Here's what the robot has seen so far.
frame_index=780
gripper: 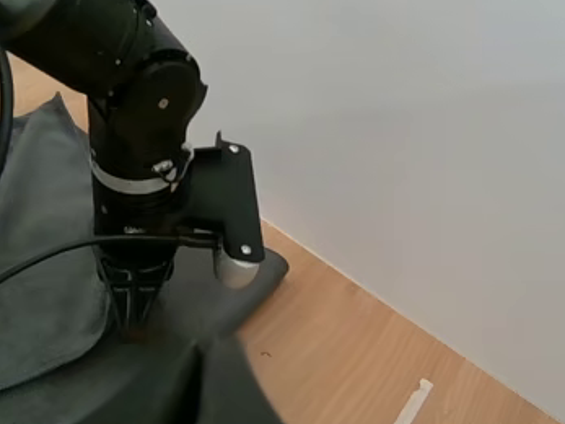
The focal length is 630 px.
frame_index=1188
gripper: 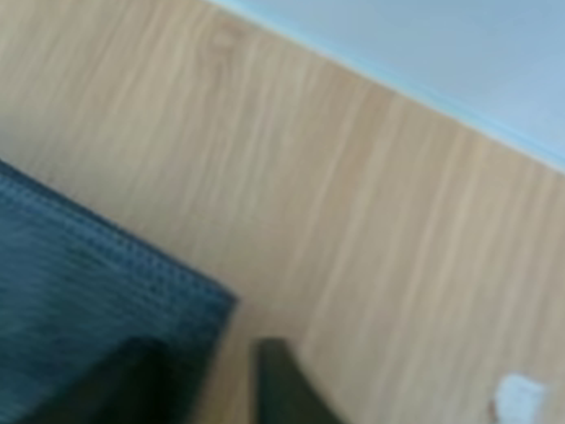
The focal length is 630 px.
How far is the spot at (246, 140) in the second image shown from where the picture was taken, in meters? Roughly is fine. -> Roughly 0.17 m
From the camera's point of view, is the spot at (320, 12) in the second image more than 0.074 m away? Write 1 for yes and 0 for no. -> 1
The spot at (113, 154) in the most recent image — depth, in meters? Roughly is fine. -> Roughly 0.16 m
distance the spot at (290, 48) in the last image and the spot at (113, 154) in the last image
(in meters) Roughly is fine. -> Roughly 0.06 m
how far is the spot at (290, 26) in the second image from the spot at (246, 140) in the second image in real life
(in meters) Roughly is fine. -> Roughly 0.03 m
